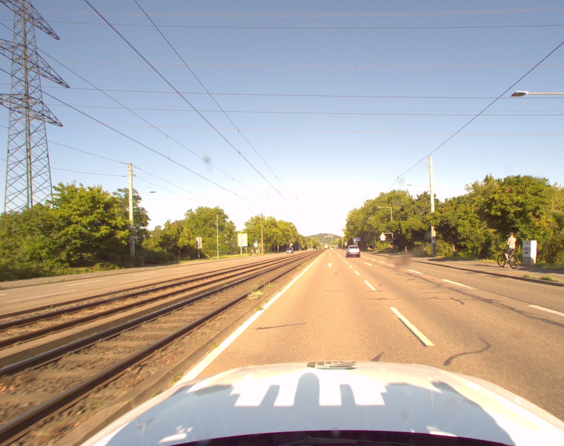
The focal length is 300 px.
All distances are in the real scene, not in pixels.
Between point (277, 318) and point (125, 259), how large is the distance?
1288 inches

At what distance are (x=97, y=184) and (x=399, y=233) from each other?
1474 inches

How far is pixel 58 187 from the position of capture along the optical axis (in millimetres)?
30046

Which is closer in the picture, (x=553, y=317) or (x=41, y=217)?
(x=553, y=317)

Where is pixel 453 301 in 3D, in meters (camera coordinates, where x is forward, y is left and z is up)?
(7.35, -4.60, -2.05)

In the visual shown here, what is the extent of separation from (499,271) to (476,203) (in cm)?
1605

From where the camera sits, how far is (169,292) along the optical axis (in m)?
13.0

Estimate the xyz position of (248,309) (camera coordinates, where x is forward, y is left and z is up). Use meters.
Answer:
(7.06, 0.71, -1.97)

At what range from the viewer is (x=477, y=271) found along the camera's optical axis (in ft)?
49.6

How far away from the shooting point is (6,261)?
25.1m

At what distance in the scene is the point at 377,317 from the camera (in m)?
6.16

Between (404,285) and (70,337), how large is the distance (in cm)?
984

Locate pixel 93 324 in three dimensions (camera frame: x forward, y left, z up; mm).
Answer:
(6960, 3874, -2145)

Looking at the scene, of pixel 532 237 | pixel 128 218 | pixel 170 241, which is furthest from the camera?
pixel 170 241

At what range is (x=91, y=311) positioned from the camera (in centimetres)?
966

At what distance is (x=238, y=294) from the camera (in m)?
11.5

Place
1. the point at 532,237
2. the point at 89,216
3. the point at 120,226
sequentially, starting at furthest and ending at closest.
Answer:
1. the point at 120,226
2. the point at 89,216
3. the point at 532,237

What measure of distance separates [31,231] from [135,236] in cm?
1374

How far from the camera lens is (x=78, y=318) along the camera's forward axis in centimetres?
779

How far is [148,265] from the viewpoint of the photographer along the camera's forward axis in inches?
1524

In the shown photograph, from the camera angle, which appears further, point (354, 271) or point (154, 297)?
point (354, 271)

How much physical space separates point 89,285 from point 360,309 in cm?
1613

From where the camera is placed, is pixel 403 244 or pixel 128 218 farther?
pixel 403 244
